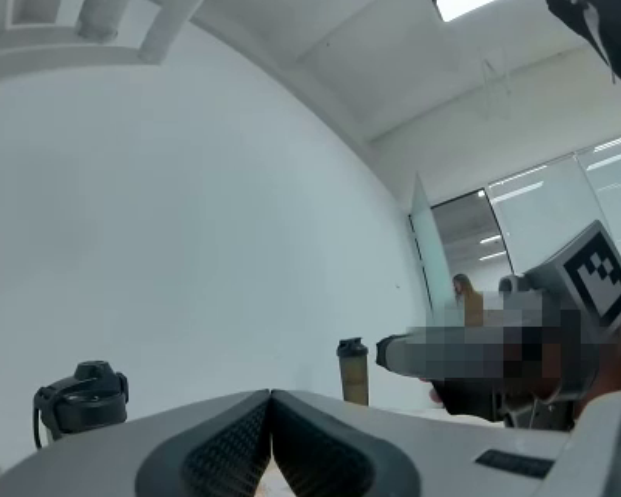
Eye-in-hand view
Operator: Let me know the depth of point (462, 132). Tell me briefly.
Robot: It's about 2.68m away.
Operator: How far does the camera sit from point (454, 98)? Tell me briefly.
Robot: Somewhere near 2.67m.
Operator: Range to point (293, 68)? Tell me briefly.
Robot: It's 1.93m away.
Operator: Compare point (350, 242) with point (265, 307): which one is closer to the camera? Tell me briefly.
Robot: Point (265, 307) is closest.
